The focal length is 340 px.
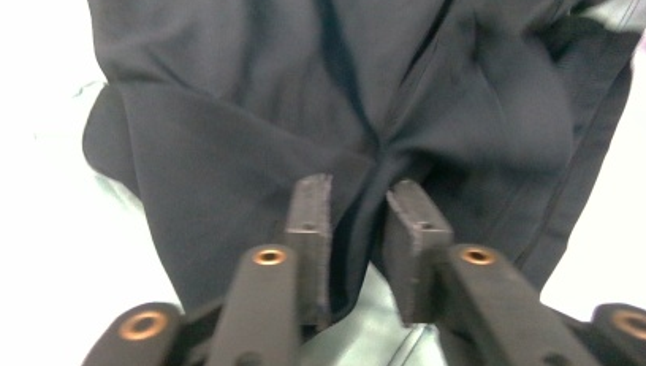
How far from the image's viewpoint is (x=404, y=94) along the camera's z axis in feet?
0.372

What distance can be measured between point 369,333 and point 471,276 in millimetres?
45

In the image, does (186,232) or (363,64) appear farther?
(363,64)

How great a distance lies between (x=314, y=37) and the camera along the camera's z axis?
0.130 m

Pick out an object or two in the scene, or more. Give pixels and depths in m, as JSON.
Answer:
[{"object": "black fabric", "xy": [244, 111], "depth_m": 0.105}]

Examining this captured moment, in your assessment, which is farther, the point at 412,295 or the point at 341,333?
the point at 341,333

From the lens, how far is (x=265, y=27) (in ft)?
0.431

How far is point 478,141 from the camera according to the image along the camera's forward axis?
111 mm

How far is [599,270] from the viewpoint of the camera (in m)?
0.138

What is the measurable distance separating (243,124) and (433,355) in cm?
8.6

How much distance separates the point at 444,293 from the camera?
2.71 inches

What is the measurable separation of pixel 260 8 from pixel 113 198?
9.7cm

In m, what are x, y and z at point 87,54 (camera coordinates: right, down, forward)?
(-0.123, -0.067, 0.176)

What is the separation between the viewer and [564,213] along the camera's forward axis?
13.2 cm

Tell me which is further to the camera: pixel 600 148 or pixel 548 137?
pixel 600 148

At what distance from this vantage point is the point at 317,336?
0.094 m

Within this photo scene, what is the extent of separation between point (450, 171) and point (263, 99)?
0.067m

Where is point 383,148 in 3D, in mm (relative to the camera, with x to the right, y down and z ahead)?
(19, -11, 105)
